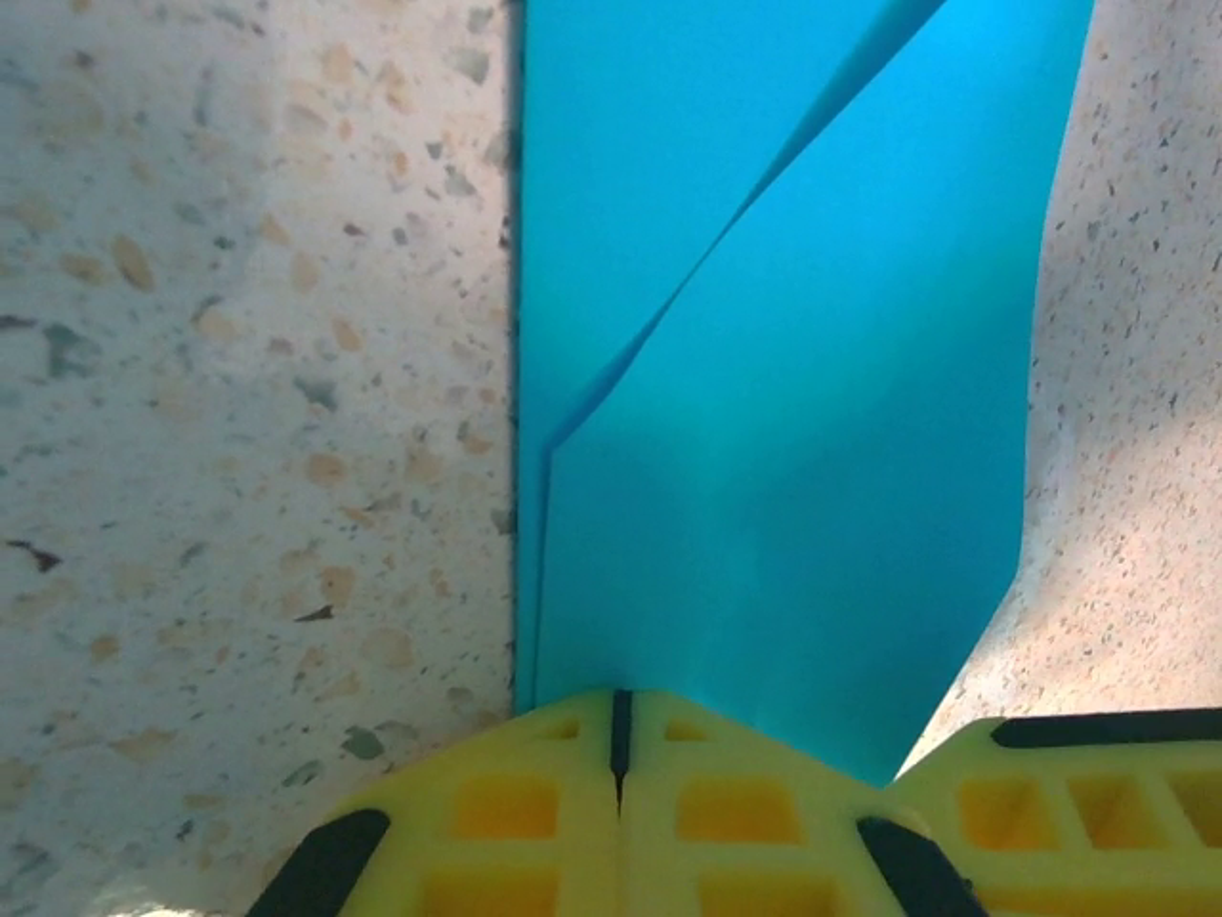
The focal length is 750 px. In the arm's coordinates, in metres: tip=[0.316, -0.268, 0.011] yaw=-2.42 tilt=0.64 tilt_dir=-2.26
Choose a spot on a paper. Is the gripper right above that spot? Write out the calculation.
Paper: at (802, 480)
Where the gripper would land: (612, 722)
Offset right in the image ~ 0.030 m
Offset up in the image ~ 0.027 m
Image right, in the arm's axes = (cos(yaw), sin(yaw)) = (cos(-2.42), sin(-2.42)) = (-0.751, -0.661)
Image up, in the arm's axes = (-sin(yaw), cos(yaw)) = (0.661, -0.751)
Move = offset right * image right + offset up * image up = 0.030 * (-0.751, -0.661) + 0.027 * (0.661, -0.751) = (-0.005, -0.040) m
Target = tip + move = (0.316, -0.268) + (-0.005, -0.040) = (0.311, -0.308) m
Length of the move = sqrt((-0.005)**2 + (-0.040)**2) = 0.040 m
Lined up (within 0.02 m)? 0.040 >= 0.02, so no
